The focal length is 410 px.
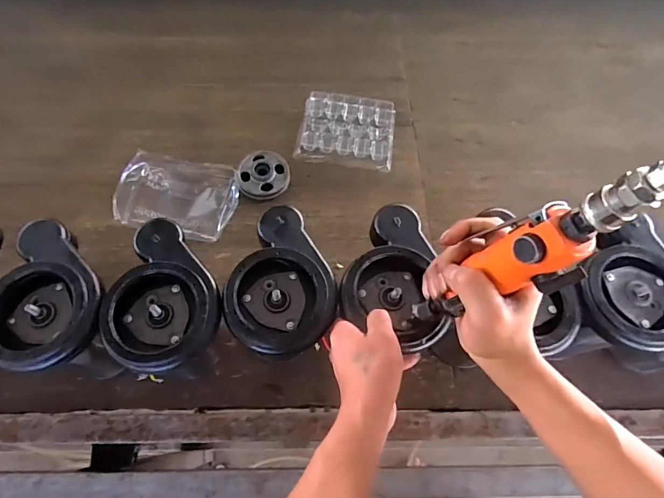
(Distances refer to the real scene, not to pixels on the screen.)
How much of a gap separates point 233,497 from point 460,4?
1.199m

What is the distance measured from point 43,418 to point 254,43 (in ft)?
2.636

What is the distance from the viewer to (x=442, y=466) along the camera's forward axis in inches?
21.24

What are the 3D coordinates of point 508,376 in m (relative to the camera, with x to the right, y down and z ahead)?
(0.138, 0.101, 0.335)

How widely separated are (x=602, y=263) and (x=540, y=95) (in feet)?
1.632

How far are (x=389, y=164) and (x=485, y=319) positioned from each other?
47.9 centimetres

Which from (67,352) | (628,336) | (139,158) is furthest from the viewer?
(139,158)

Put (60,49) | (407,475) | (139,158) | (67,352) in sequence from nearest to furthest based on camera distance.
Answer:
(67,352) → (407,475) → (139,158) → (60,49)

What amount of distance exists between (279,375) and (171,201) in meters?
0.338

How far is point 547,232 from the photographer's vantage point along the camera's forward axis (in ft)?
0.867

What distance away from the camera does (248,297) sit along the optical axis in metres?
0.447

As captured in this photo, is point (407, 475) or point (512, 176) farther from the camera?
point (512, 176)

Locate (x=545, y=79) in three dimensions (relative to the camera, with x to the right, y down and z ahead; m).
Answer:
(0.426, -0.341, 0.859)

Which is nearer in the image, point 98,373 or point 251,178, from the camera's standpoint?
point 98,373

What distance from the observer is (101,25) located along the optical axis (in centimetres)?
113.5

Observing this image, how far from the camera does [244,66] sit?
0.868 metres

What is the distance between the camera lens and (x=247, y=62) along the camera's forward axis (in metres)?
0.871

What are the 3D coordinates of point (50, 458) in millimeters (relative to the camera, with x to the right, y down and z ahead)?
(-803, 597, 1106)

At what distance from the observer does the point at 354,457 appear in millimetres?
310

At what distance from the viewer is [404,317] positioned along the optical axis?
45.3 cm

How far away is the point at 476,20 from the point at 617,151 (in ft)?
1.820

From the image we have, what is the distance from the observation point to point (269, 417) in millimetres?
554

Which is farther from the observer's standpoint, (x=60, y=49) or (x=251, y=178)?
(x=60, y=49)
